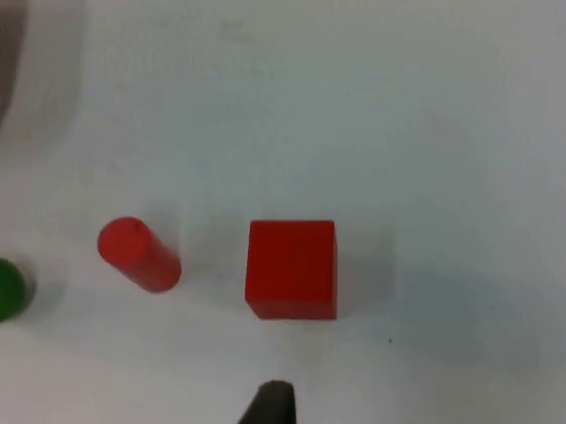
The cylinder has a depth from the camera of 328 mm.
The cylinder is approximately 27 mm in width.
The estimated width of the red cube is 49 mm.
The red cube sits 326 mm from the camera.
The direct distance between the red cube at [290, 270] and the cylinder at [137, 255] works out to 82 mm.
